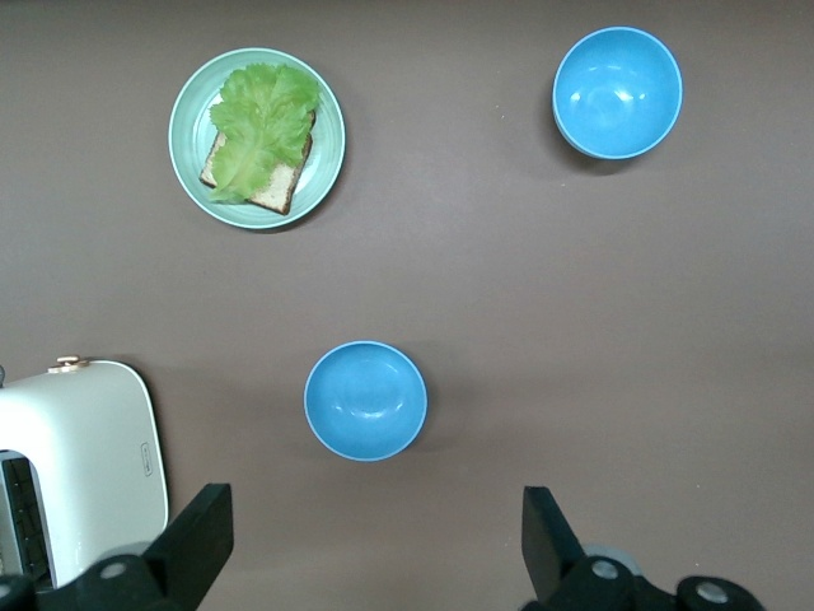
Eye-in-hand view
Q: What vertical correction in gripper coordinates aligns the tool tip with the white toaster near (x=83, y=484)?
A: 12.6 cm down.
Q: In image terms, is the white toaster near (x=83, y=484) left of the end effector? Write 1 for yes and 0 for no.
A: 1
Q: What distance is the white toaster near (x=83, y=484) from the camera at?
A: ~45.9 cm.
